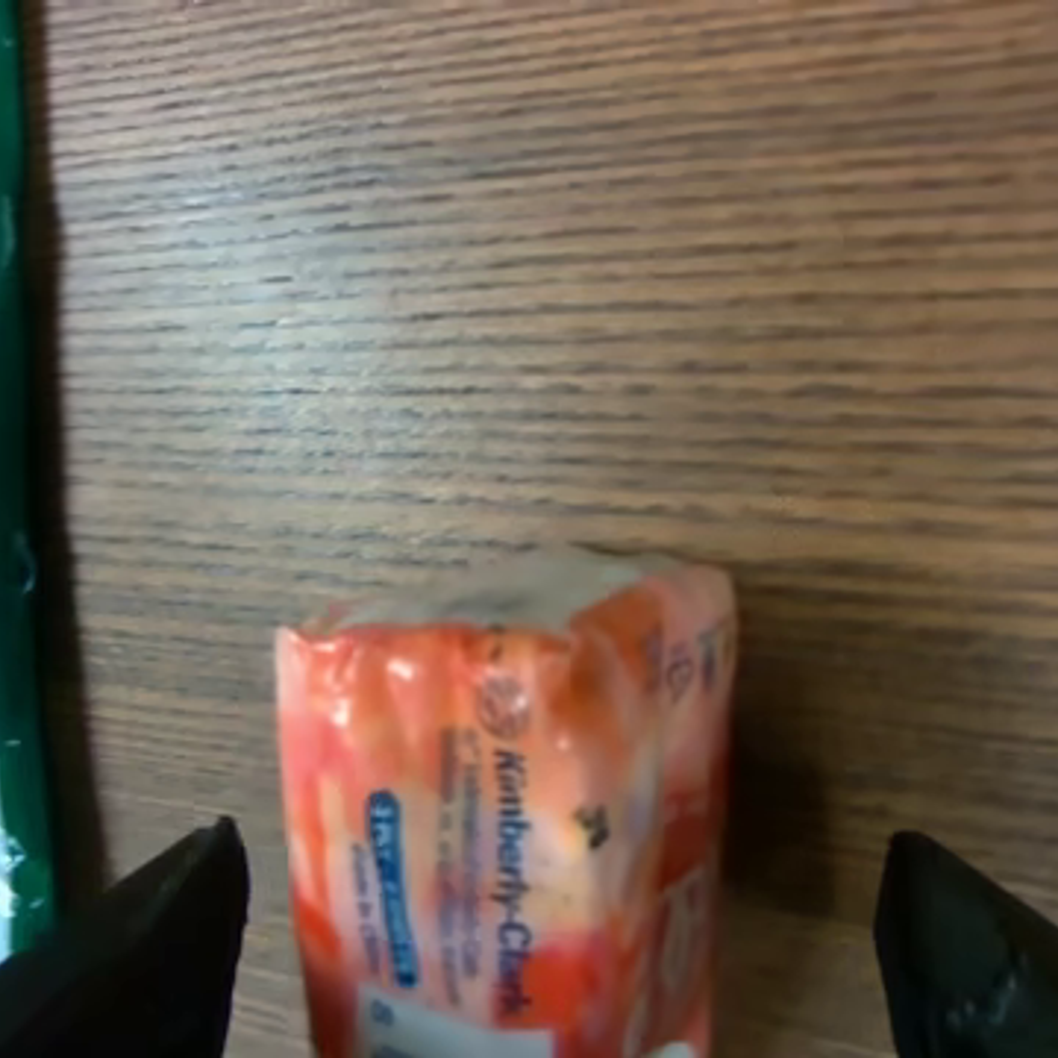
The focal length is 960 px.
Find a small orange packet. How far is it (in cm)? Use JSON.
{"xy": [501, 703], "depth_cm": 6.9}
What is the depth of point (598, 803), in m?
0.070
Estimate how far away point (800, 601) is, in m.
0.108
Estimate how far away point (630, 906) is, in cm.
7.4
